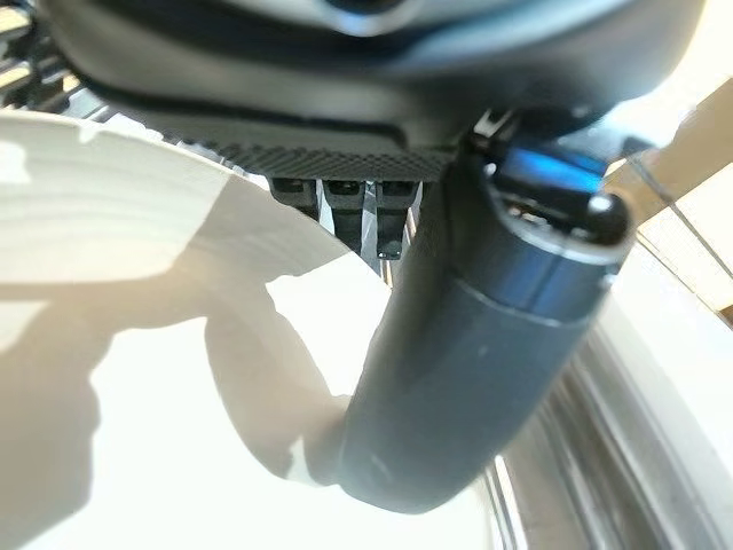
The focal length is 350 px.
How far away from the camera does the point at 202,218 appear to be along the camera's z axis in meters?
0.14

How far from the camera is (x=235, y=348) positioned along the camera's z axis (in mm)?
134

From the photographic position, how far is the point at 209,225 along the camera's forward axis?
0.461ft

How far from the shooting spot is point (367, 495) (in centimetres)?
8.4

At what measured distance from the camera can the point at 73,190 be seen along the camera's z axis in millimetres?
118

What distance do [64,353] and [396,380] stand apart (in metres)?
0.11

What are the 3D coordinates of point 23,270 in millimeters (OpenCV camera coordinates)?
(-111, -7, 108)

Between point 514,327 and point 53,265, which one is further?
point 53,265

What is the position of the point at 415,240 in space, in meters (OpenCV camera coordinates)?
(0.006, -0.009, 0.061)

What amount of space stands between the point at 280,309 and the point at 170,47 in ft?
0.37

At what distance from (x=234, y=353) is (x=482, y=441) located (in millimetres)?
102

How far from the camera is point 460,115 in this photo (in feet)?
0.16

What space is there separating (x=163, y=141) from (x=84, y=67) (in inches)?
4.70

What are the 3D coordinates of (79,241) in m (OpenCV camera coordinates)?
(-0.102, -0.017, 0.120)

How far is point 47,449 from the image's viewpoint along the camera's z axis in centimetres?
9.7

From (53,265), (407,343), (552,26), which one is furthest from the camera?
(53,265)

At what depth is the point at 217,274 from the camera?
141 mm

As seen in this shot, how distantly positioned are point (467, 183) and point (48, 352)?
0.13 m

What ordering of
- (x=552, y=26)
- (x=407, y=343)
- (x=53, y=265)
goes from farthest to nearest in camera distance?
(x=53, y=265) → (x=407, y=343) → (x=552, y=26)

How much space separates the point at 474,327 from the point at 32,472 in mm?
122

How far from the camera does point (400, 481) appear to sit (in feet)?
0.24

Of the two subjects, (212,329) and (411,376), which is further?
(212,329)
